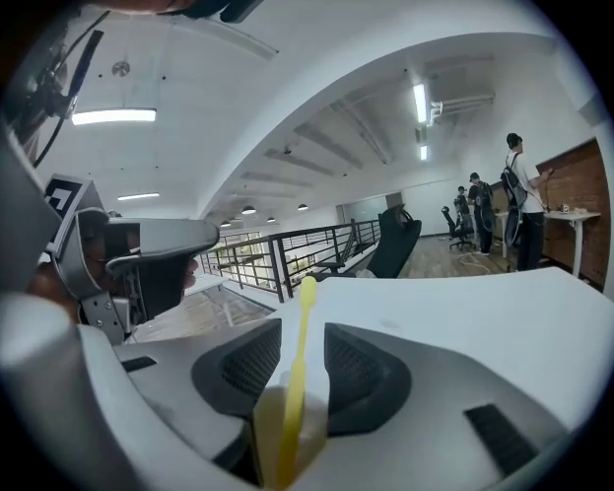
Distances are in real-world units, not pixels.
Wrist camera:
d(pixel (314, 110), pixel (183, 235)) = 5 feet.
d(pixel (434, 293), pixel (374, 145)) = 15 feet.
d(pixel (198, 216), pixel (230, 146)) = 9 feet.
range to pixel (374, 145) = 12 feet.
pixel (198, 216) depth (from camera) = 12 feet.
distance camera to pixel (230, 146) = 6 feet.
